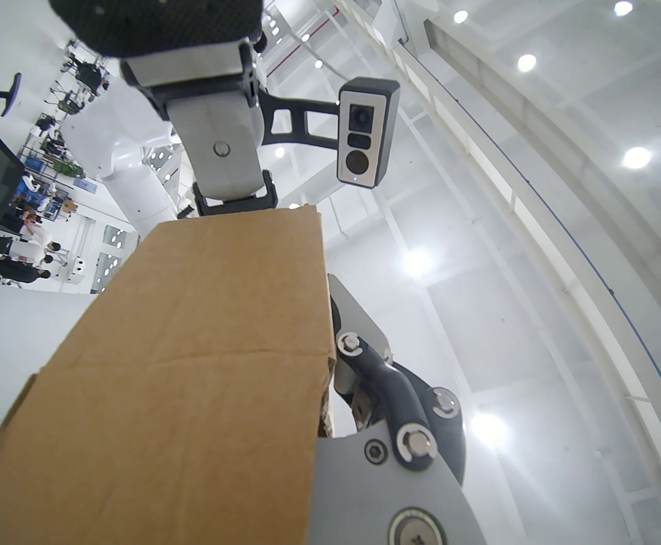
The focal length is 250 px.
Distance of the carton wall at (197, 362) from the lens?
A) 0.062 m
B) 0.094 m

A)

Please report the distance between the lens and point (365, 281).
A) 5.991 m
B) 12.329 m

A)

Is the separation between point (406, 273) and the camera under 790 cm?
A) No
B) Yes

B)

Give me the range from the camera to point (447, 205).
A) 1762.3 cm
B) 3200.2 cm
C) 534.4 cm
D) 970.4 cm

C)

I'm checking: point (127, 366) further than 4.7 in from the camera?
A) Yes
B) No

B)

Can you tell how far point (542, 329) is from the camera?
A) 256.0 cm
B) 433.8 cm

B)

